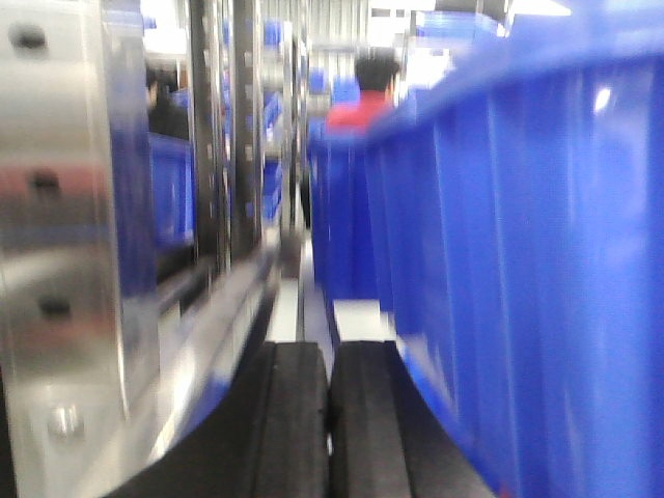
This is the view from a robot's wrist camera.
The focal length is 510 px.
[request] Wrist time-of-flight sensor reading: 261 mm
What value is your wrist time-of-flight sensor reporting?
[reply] 261 mm
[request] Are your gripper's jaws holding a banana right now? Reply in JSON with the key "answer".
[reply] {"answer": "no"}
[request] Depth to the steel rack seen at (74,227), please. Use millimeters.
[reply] 204
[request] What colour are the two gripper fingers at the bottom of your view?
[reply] Black
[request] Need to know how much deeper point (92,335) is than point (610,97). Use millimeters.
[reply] 71
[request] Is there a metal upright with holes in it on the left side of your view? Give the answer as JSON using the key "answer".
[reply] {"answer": "yes"}
